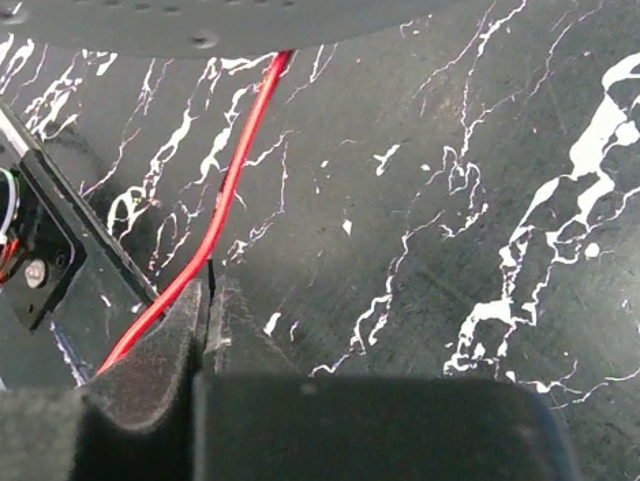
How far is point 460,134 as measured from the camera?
0.837ft

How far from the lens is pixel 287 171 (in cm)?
29.7

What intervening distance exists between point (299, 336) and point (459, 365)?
7.3 centimetres

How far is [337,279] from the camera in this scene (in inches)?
10.65

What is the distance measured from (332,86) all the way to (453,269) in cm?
11.0

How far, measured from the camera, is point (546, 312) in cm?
22.5

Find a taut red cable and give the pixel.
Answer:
[244, 156]

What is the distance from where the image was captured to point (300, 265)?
0.923ft

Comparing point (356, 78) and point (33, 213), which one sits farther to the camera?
point (33, 213)

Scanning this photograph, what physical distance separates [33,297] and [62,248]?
40mm

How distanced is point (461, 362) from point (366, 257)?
0.059m

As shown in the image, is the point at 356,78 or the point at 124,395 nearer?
the point at 124,395

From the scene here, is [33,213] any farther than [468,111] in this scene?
Yes

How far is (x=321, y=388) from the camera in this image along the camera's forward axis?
34 mm

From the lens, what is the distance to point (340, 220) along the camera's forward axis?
0.904ft

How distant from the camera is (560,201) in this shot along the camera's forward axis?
23.0 centimetres

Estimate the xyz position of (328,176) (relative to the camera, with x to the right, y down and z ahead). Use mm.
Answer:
(3, -30, 284)

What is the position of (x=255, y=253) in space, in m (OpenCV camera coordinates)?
(-0.033, 0.006, 0.297)
